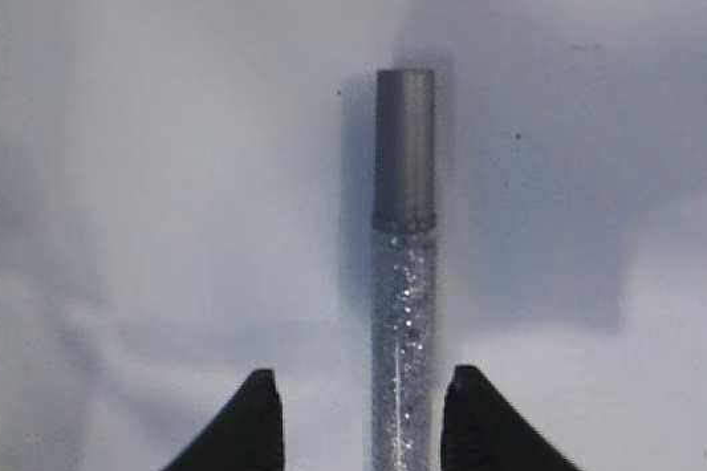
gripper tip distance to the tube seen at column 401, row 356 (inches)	0.9
